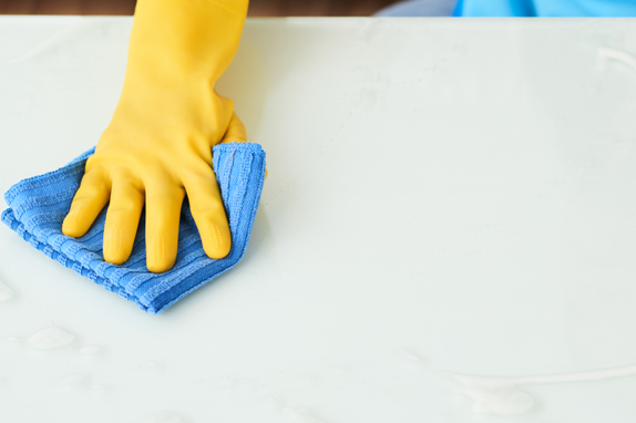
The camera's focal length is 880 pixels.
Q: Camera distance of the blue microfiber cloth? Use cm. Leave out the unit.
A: 60.1
